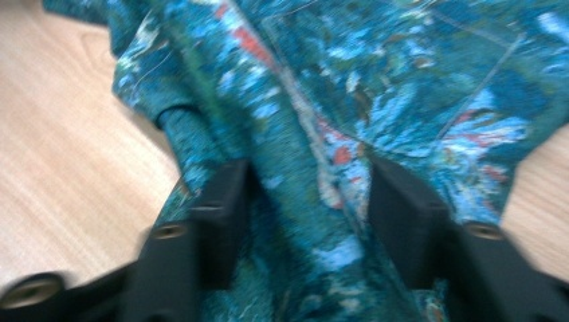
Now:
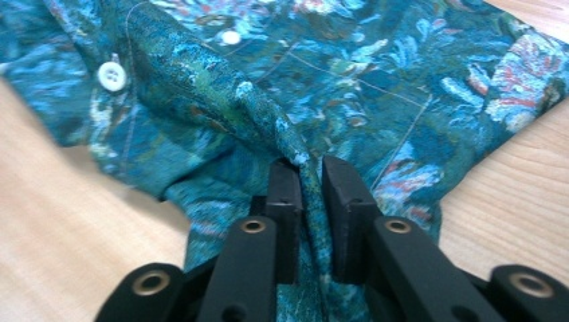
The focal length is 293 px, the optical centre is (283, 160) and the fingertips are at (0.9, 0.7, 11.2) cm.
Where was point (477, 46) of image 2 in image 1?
out of view
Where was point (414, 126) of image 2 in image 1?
[496, 71]
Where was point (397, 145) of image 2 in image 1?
[473, 92]
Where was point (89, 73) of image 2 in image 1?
out of view
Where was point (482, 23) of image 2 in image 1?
out of view
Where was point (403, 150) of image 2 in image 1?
[479, 98]
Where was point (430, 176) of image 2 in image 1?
[512, 131]
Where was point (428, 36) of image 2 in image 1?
out of view
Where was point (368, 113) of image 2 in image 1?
[438, 52]
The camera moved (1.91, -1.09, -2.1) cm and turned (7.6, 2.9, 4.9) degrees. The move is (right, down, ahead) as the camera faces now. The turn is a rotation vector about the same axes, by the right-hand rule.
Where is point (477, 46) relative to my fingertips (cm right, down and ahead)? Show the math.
Same point in image 1: out of view, so can't triangulate
Estimated depth: about 18.2 cm
Right of the camera = (x - centre x) * depth / focal length = (477 - 283) * 18.2 / 293 = 12.1 cm
Down from the camera = (y - centre y) * depth / focal length = (46 - 160) * 18.2 / 293 = -7.1 cm
Offset = (right, down, depth) - fingertips = (12.1, -7.1, 18.2) - (0.9, 0.7, 11.2) = (11.2, -7.8, 7.0) cm
If I closed now, would that point be between the fingertips? no
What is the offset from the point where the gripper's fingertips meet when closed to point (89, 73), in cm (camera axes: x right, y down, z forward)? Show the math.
Same point in image 1: out of view, so can't triangulate
Estimated depth: about 18.7 cm
Right of the camera: about -12.6 cm
Down from the camera: about -5.7 cm
Offset = (right, down, depth) - fingertips = (-12.6, -5.7, 18.7) - (0.9, 0.7, 11.2) = (-13.5, -6.4, 7.5) cm
If I closed now, would that point be between the fingertips? no
